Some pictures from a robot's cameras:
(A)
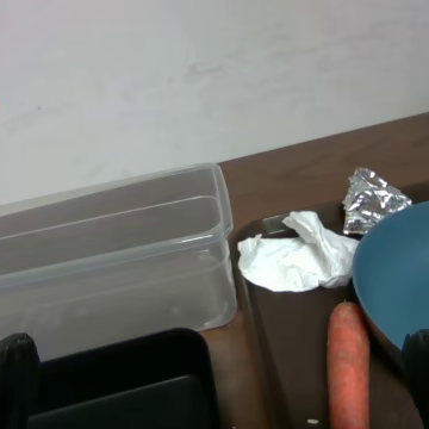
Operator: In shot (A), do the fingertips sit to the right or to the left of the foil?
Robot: left
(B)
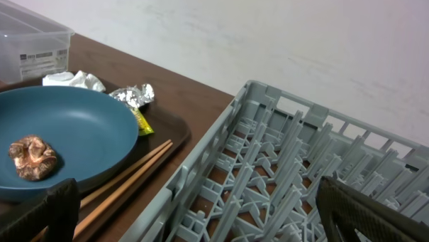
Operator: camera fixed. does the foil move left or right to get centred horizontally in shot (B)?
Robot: right
